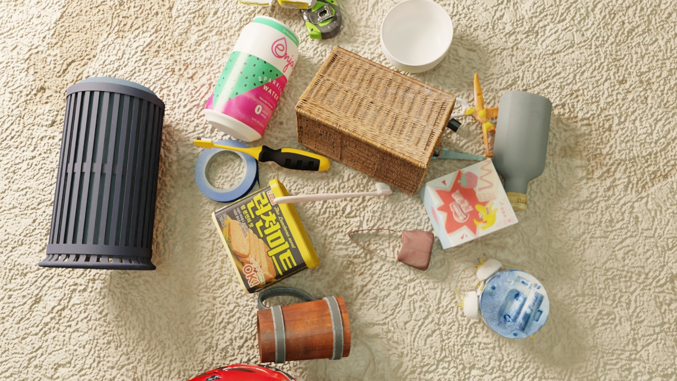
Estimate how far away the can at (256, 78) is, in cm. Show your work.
Opposite edges: (282, 22), (228, 134)
Actual size parallel to the image plane ≈ 18.0 cm
Size in the image = √((282 - 228)² + (134 - 22)²) = 124 px
Focal length ≈ 490 px
Distance from the camera = focal length × actual size / size in the image = 490 × 18.0 / 124 = 71.1 cm
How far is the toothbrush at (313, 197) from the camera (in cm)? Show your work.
Opposite edges: (271, 199), (391, 189)
Actual size parallel to the image plane ≈ 16.6 cm
Size in the image = √((391 - 271)² + (199 - 189)²) = 120 px
Distance from the camera = focal length × actual size / size in the image = 490 × 16.6 / 120 = 67.8 cm
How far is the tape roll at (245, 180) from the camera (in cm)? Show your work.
Opposite edges: (194, 170), (258, 170)
Actual size parallel to the image plane ≈ 9.5 cm
Size in the image = 258 - 194 = 64 px
Distance from the camera = focal length × actual size / size in the image = 490 × 9.5 / 64 = 72.7 cm
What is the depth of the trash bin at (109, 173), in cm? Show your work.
Opposite edges: (108, 77), (96, 268)
Actual size parallel to the image plane ≈ 26.3 cm
Size in the image = √((108 - 96)² + (268 - 77)²) = 191 px
Distance from the camera = focal length × actual size / size in the image = 490 × 26.3 / 191 = 67.5 cm
